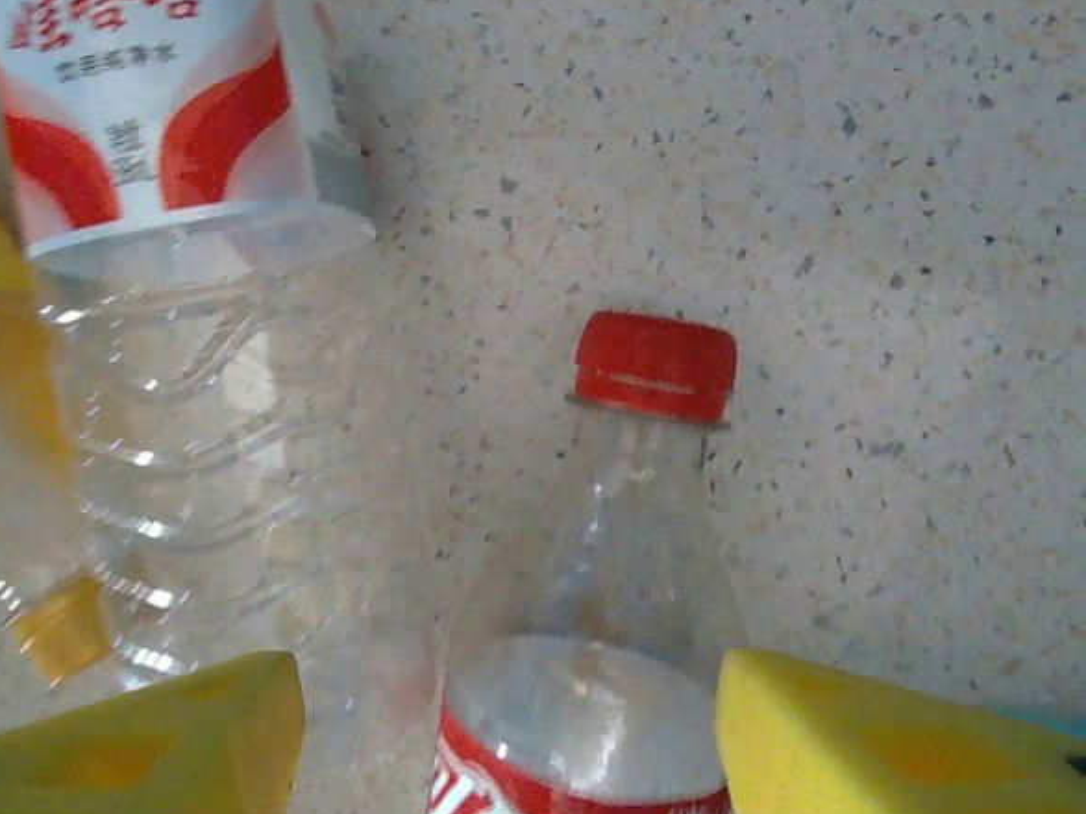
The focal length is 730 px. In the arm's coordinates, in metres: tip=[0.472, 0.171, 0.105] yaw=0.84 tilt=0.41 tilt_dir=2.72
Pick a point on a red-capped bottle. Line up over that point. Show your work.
Red-capped bottle: at (598, 626)
Going straight down, the gripper lands at: (548, 549)
Error right in the image ≈ 0.012 m
Error up in the image ≈ -0.010 m
Image right, in the arm's axes = (cos(yaw), sin(yaw)) = (cos(0.84), sin(0.84)) = (0.667, 0.745)
Image up, in the arm's axes = (-sin(yaw), cos(yaw)) = (-0.745, 0.667)
Move = error right × image right + error up × image up = 0.012 × (0.667, 0.745) + (-0.010) × (-0.745, 0.667) = (0.015, 0.002) m
Goal = tip + move = (0.472, 0.171) + (0.015, 0.002) = (0.487, 0.173) m
Distance to move = √(0.015² + 0.002²) = 0.015 m
Lined up before moving (within 0.02 m)? 0.015 < 0.02, so yes
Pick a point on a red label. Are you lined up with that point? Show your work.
Red label: at (487, 807)
Going straight down, the gripper lands at: (548, 549)
Error right in the image ≈ -0.008 m
Error up in the image ≈ -0.038 m
Image right, in the arm's axes = (cos(yaw), sin(yaw)) = (cos(0.84), sin(0.84)) = (0.667, 0.745)
Image up, in the arm's axes = (-sin(yaw), cos(yaw)) = (-0.745, 0.667)
Move = error right × image right + error up × image up = -0.008 × (0.667, 0.745) + (-0.038) × (-0.745, 0.667) = (0.023, -0.031) m
Goal = tip + move = (0.472, 0.171) + (0.023, -0.031) = (0.495, 0.140) m
Distance to move = √(0.023² + (-0.031)²) = 0.039 m
Lined up (within 0.02 m)? 0.039 ≥ 0.02, so no
